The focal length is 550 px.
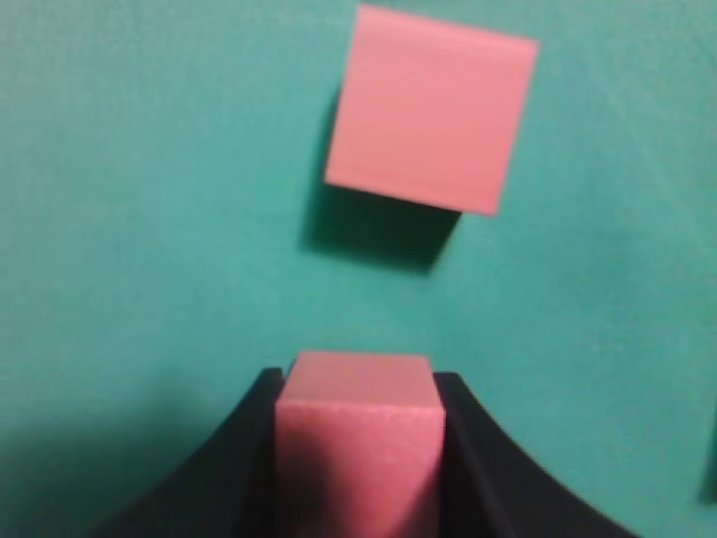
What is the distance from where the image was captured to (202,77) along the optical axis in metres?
0.12

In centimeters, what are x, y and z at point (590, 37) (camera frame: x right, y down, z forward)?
(4.9, -4.5, 11.7)

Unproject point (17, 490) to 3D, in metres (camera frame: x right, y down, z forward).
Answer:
(-0.087, 0.061, 0.139)

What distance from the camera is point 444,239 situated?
126 mm

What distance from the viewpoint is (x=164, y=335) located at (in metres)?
0.13

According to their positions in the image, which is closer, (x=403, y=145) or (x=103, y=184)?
(x=403, y=145)

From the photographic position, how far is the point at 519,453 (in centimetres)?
8.7

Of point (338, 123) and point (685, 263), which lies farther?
point (685, 263)

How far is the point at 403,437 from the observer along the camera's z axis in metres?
0.09

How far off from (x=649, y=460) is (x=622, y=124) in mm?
81

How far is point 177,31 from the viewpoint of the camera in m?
0.12

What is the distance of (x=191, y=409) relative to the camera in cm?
13.5

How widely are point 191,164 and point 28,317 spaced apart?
5.4cm

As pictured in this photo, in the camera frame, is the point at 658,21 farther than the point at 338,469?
Yes

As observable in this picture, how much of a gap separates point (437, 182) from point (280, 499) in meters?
0.06

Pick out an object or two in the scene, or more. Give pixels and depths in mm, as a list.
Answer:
- green table (136, 225): 127 mm

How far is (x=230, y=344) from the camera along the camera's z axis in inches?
5.19

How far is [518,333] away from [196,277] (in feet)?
0.25
